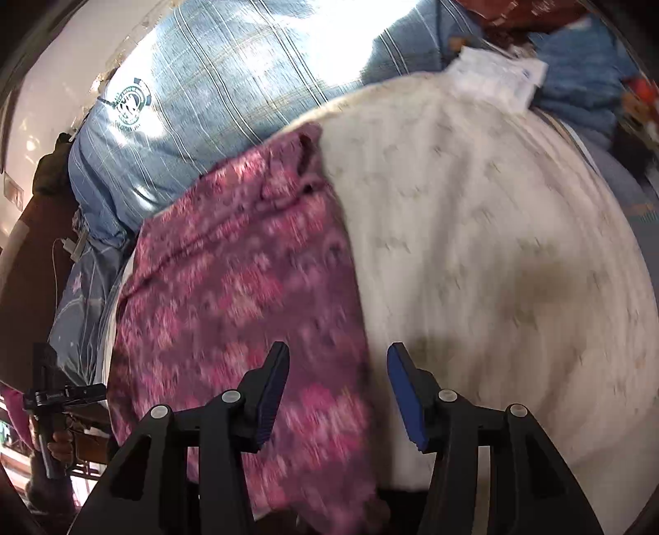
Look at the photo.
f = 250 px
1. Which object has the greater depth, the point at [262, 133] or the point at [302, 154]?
point at [262, 133]
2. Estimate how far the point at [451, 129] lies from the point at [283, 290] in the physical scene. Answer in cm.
20.3
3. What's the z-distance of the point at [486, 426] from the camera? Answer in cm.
6.1
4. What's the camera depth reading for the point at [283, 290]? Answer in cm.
18.0
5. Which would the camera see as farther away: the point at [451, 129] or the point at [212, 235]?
point at [212, 235]
